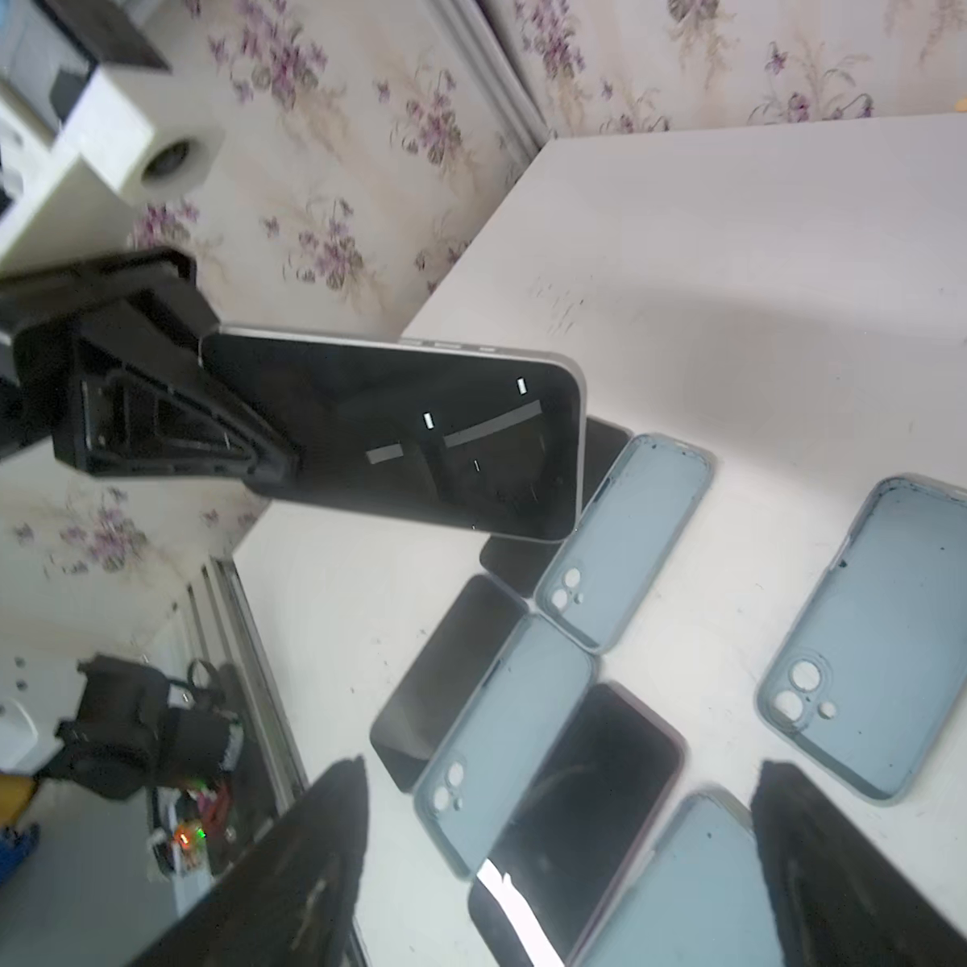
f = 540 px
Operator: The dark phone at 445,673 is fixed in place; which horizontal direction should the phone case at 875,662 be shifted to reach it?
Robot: left
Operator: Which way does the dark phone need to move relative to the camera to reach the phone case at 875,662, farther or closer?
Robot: closer
